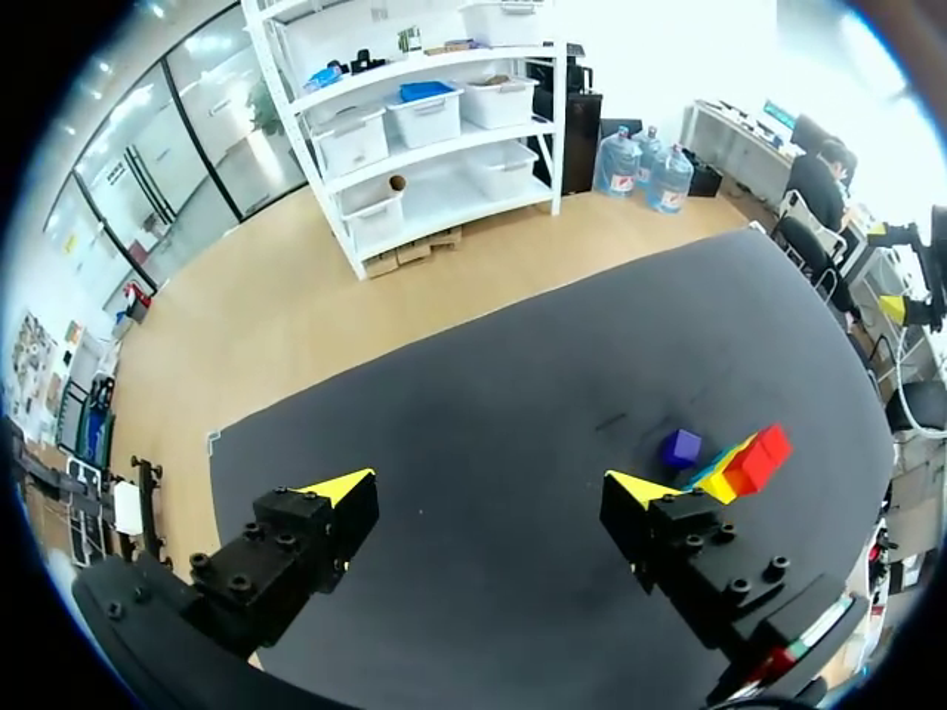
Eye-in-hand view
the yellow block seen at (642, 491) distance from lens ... 8.5 cm
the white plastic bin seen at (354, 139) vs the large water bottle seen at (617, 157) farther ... the large water bottle
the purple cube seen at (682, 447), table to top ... 3.1 cm
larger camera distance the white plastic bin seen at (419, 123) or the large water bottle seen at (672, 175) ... the large water bottle
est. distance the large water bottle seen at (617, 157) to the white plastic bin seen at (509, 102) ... 76.1 cm
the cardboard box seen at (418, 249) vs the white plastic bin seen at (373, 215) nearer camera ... the white plastic bin
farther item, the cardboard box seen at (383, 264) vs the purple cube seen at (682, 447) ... the cardboard box
